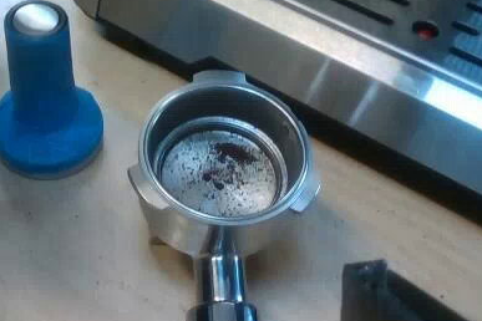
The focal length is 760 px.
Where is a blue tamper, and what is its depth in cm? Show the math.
Pixel: (47, 126)
Endpoints: (6, 14), (63, 175)
Apparent size = √((63 - 6)² + (175 - 14)²) = 171 px
Real size ≈ 7.4 cm
Distance = focal length · real size / apparent size = 760 · 7.4 / 171 = 32.9 cm
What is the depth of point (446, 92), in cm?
29.4
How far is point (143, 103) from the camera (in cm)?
36.3
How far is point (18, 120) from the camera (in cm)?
32.6
